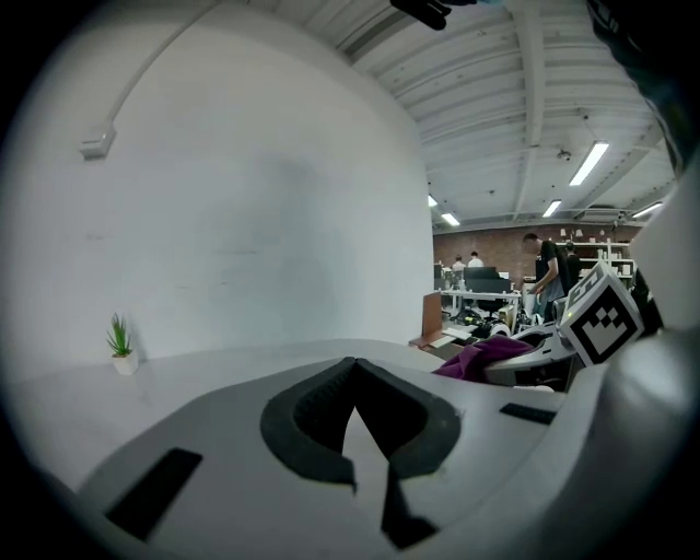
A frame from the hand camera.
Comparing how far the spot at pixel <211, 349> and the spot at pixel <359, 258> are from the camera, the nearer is the spot at pixel <211, 349>.
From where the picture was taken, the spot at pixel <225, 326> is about 0.39 m away.
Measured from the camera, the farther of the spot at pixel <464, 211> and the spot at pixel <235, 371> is the spot at pixel <464, 211>.
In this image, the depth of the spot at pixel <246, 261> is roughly 0.43 m.
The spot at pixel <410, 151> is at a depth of 1.20 m.
